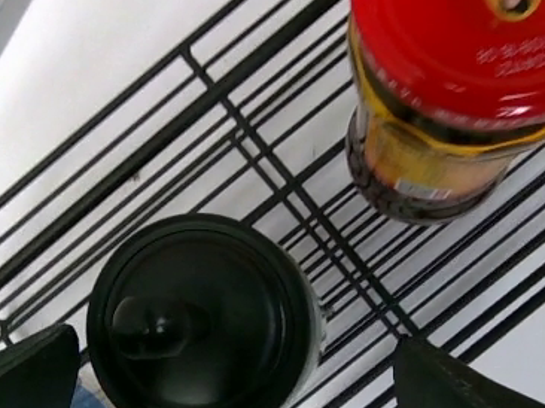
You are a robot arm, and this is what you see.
The gap from the gripper tips to the red lid is around 9.6cm.
Relative to my fingers, the rack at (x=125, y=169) is on my left.
From the lens, the rack is about 16.8cm away.
